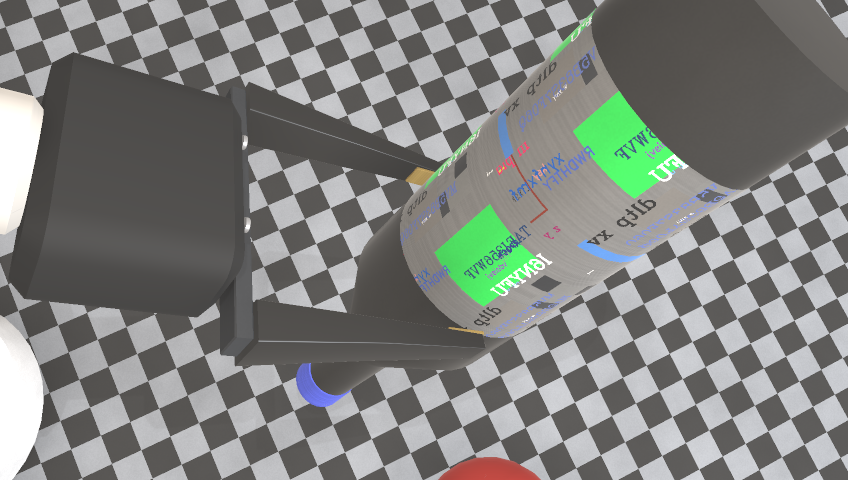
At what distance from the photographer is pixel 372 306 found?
11.06 inches

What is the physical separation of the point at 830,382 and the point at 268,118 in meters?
0.40

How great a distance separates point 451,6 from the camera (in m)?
0.46

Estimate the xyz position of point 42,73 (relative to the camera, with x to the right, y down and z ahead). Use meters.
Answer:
(-0.247, -0.108, 0.425)

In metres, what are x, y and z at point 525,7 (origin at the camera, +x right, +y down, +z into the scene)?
(0.072, -0.165, 0.465)

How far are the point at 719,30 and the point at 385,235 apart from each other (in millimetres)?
155

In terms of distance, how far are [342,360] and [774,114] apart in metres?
0.15

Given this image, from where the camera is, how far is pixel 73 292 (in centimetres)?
18.8

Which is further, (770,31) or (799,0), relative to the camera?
(799,0)

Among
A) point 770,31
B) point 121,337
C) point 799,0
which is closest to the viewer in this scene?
point 770,31

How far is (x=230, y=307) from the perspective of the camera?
204 millimetres

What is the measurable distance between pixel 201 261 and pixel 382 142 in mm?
113

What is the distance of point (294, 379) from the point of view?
1.325 ft

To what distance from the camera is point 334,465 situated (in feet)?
1.30

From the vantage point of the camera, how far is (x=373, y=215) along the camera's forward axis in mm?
427

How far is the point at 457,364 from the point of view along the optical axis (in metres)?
0.29

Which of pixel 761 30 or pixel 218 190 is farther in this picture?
pixel 218 190

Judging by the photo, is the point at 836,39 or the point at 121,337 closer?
the point at 836,39

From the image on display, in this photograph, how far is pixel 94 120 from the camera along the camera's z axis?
0.624 feet

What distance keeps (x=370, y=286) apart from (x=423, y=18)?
24.8cm

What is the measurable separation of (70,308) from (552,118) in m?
0.33

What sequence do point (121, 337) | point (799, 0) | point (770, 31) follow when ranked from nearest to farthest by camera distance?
point (770, 31)
point (799, 0)
point (121, 337)

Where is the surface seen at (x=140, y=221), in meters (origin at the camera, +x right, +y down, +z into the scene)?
(-0.079, -0.005, 0.182)
